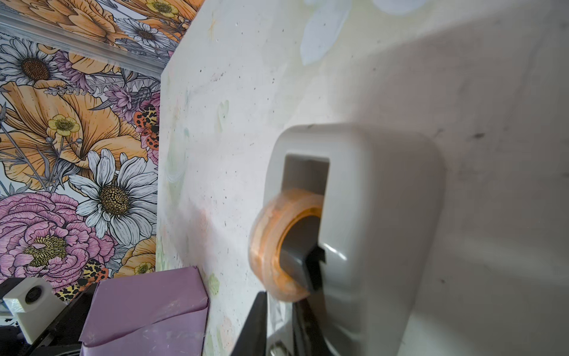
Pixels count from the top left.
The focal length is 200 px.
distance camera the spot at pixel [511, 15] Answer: 0.066 m.
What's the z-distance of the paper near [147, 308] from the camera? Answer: 0.260 m.
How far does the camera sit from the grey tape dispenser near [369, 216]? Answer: 0.057 m.
